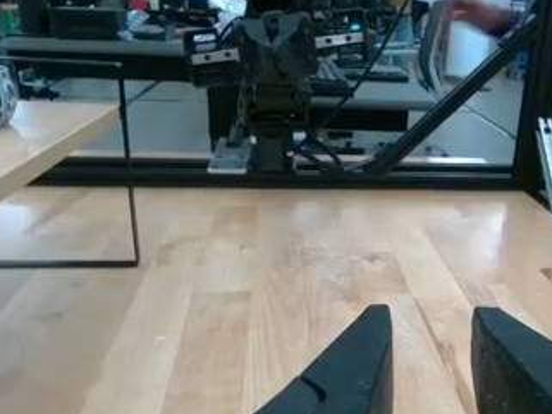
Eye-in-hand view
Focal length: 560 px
front-most of point [515, 220], point [344, 344] ... Point [344, 344]
viewer distance to point [49, 81] ... 115.2 cm
point [545, 340] depth (from camera) ... 8.0 cm
point [4, 292] or point [243, 371] in front ... Point [243, 371]
range to point [260, 237] ... 60.4 cm
direct distance point [515, 220]–point [49, 81] ... 91.0 cm
